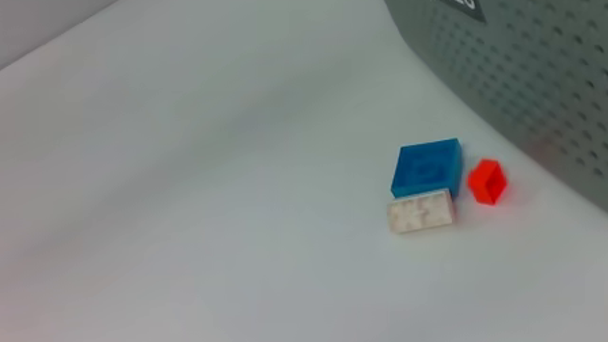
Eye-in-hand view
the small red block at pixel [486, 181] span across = 1.8 cm.
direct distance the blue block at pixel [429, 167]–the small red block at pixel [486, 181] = 3.8 cm.
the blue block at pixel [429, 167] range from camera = 41.2 cm.
